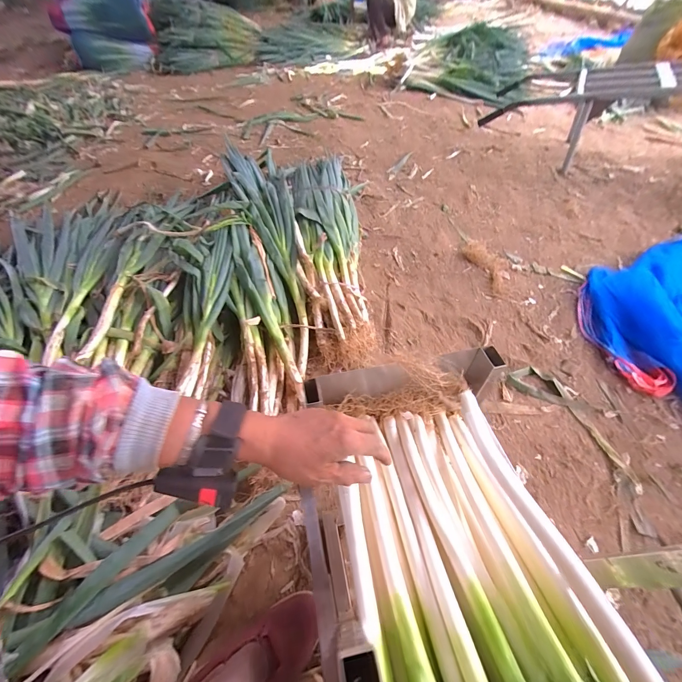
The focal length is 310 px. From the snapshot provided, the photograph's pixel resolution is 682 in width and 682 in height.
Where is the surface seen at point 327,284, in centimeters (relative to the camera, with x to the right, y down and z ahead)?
(-3.7, -14.9, 82.7)

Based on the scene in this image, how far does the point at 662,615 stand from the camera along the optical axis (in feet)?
1.669

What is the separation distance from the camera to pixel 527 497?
1.061 feet

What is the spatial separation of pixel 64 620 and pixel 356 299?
762 millimetres

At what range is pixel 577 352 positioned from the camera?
81.8 cm

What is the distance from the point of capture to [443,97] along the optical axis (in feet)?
6.355

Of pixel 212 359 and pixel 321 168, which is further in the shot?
pixel 321 168

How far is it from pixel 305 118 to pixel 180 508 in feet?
6.255

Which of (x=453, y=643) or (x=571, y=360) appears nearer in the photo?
(x=453, y=643)

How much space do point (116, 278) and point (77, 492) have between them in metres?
0.511

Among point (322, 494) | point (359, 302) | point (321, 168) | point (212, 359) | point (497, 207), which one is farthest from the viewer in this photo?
point (497, 207)

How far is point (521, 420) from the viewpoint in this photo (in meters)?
0.711

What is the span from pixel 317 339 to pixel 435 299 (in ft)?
1.278

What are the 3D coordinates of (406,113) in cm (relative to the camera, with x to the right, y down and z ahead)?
(36.8, -128.0, 176.5)

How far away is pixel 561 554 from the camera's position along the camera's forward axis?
0.289m

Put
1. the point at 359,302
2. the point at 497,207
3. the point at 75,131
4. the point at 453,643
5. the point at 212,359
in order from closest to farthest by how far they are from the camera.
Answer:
the point at 453,643 < the point at 212,359 < the point at 359,302 < the point at 497,207 < the point at 75,131

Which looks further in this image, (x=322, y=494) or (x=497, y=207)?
(x=497, y=207)

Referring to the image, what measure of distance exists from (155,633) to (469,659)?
15.48 inches

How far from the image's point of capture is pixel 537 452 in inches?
26.47

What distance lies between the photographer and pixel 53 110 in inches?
64.21

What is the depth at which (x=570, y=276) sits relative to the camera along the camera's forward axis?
3.248 feet

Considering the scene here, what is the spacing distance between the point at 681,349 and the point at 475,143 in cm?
131.3

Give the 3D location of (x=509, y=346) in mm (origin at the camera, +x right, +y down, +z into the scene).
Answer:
(448, 15, 834)
